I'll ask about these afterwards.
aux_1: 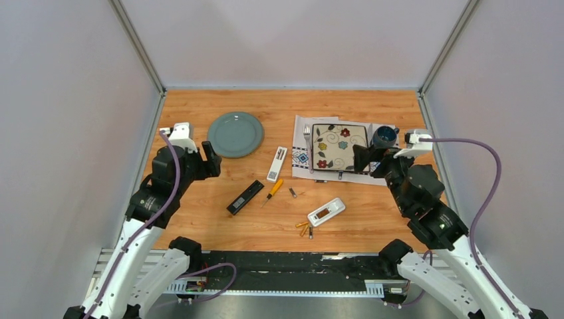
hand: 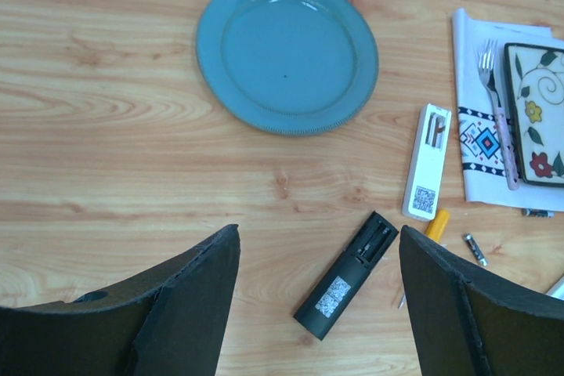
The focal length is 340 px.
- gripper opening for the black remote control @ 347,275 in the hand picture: 39 mm.
